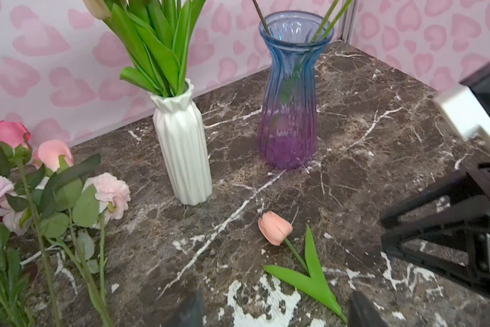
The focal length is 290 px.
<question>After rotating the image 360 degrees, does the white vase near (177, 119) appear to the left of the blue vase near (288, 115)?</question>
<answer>yes</answer>
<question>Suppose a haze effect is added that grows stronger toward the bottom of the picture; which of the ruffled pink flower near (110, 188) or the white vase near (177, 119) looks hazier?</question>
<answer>the ruffled pink flower</answer>
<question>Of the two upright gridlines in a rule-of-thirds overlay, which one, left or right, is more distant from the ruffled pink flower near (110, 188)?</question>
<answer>right</answer>
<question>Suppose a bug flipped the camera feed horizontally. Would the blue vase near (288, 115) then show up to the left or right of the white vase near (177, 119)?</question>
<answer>left</answer>
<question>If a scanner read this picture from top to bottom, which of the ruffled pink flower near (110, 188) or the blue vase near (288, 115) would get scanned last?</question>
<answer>the ruffled pink flower</answer>
